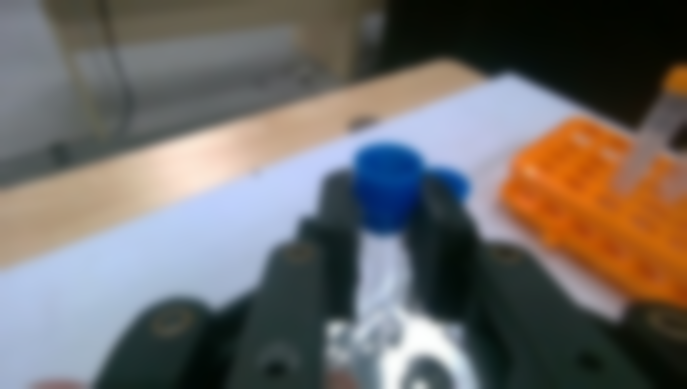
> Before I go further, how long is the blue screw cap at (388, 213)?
Approximately 1.1 inches.
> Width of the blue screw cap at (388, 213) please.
Approximately 0.7 inches.
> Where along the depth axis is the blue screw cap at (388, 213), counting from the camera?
Approximately 3.7 inches.
